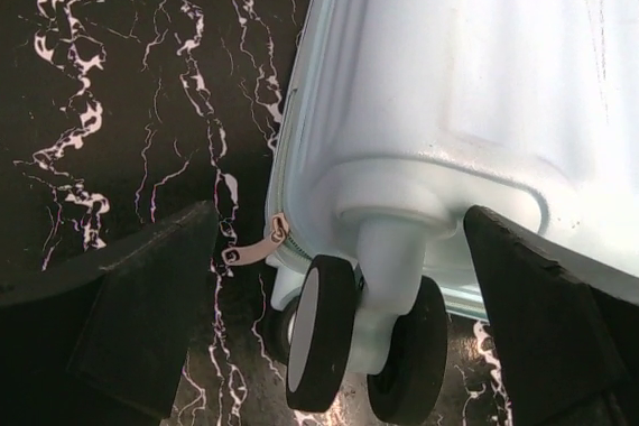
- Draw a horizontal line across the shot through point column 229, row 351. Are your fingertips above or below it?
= above
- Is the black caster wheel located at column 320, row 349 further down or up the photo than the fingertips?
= down
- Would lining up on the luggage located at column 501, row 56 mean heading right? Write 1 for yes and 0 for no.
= 1
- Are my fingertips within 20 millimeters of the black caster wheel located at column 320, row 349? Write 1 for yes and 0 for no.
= 0
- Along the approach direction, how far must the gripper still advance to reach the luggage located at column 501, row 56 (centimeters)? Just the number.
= 6
